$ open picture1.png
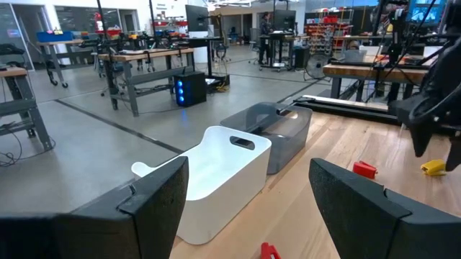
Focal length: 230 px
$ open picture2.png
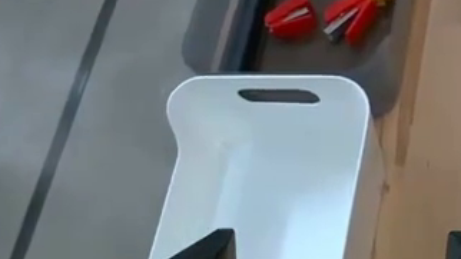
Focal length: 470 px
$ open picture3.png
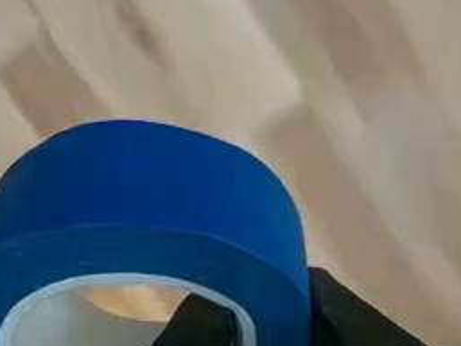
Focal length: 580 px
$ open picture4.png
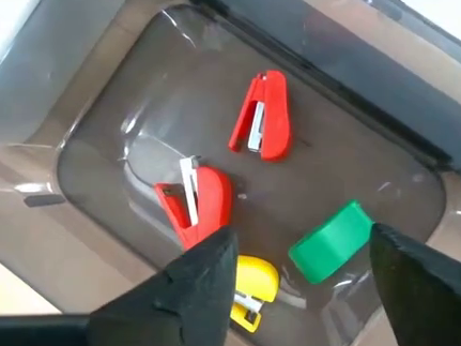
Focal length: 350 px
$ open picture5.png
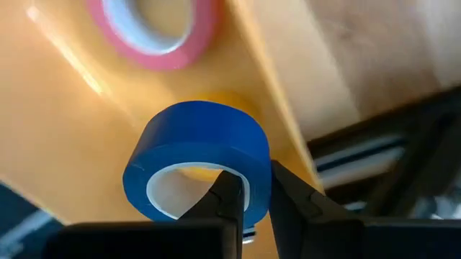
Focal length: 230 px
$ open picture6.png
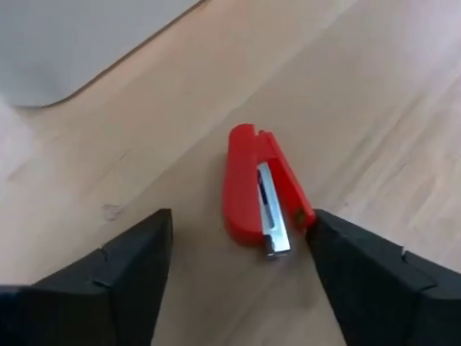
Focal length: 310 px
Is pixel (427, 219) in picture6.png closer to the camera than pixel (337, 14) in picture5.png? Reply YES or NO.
YES

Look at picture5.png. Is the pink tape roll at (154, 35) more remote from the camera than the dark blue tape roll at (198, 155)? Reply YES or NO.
YES

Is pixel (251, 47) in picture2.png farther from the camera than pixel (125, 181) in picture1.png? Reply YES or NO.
NO

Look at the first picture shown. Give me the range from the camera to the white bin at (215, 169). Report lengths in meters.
0.45

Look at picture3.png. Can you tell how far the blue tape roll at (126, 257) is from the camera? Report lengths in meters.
0.08

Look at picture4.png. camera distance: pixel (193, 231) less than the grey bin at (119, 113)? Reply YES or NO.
YES

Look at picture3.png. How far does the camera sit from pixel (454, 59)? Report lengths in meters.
0.26

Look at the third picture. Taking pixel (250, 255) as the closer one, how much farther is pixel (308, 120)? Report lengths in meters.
0.20

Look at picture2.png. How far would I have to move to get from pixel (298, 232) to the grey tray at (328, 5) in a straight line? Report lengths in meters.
0.19

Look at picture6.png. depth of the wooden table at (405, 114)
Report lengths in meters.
0.11

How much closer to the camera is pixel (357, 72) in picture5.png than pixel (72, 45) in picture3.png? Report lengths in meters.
0.16

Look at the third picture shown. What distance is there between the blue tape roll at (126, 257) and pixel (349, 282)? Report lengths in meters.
0.24

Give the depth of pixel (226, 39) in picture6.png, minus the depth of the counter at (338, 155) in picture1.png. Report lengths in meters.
-0.38

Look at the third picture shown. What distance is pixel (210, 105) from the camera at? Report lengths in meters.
0.29

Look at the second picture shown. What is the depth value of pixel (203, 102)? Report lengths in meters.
0.32

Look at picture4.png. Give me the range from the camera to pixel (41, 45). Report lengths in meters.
0.16

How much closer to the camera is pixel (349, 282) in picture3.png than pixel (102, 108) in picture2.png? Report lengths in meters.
1.53

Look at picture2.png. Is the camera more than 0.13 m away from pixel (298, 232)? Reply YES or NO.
YES

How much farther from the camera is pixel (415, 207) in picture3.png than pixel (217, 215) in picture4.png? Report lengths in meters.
0.13

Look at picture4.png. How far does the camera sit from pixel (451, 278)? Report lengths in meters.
0.06

